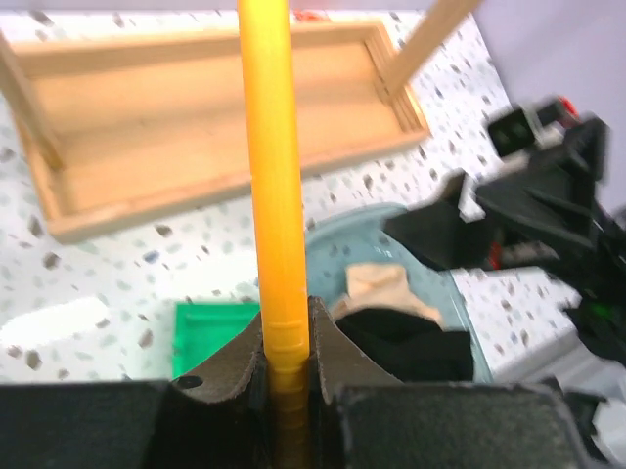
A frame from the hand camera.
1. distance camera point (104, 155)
49.4 centimeters
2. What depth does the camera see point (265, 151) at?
7.7 centimeters
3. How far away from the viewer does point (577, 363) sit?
70.8 centimeters
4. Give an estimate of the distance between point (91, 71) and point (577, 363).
94.0 centimeters
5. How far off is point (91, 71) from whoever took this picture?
51.1 centimeters
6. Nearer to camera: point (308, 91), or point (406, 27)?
Point (308, 91)
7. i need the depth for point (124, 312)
46.6 centimeters
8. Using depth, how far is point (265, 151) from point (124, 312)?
46.4 centimeters
